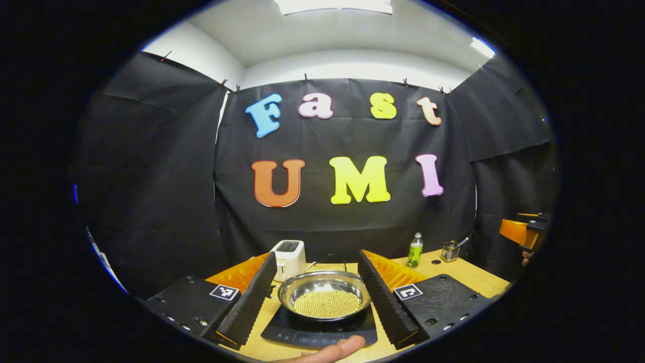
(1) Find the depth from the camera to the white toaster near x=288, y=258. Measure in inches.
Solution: about 21.4 in
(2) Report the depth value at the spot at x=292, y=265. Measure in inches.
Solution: about 21.3 in
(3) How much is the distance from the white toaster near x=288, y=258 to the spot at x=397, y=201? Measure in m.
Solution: about 0.682 m
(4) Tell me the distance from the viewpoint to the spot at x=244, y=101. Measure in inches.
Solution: about 36.1 in
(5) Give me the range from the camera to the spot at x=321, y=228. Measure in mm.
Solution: about 870 mm
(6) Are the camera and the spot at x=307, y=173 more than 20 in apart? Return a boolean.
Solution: true
